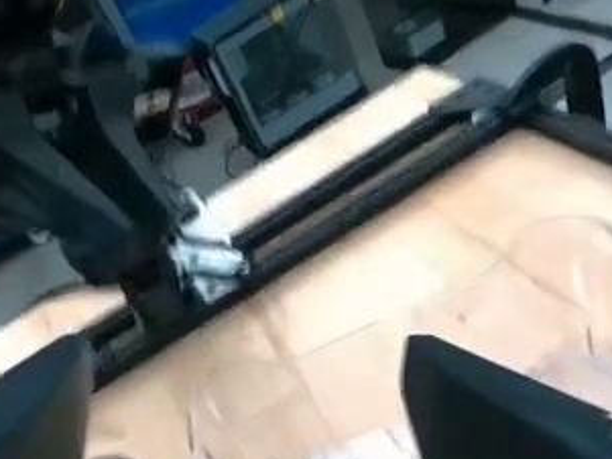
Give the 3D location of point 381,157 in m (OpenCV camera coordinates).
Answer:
(0.071, -0.072, 0.685)

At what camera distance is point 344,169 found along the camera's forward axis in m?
0.69

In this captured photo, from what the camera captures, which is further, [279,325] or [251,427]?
[279,325]

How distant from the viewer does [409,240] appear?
1.943 feet

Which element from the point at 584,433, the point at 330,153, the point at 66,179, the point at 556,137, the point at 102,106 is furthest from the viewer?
the point at 330,153

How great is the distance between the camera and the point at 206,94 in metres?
2.85

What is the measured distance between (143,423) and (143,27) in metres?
2.88

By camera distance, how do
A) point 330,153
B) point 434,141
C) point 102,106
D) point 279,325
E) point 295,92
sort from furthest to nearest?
1. point 295,92
2. point 330,153
3. point 434,141
4. point 279,325
5. point 102,106

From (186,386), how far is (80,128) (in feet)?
1.06

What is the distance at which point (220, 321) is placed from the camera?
1.954 feet

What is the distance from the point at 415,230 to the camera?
601mm

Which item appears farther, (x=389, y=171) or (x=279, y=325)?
(x=389, y=171)

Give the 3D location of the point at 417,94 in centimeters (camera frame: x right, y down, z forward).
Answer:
(12.1, -15.2, 77.9)

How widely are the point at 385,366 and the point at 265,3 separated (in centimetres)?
230.9

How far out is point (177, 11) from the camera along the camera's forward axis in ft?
10.09

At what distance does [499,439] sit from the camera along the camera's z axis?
3.29 inches

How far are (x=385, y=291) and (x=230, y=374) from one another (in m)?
0.14

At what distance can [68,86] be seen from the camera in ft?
0.90

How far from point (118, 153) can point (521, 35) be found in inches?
106.82

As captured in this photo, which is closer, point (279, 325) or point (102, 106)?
point (102, 106)

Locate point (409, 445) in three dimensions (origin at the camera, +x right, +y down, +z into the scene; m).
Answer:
(0.065, 0.140, 0.440)

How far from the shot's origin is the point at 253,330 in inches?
22.49

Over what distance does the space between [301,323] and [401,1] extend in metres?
2.45
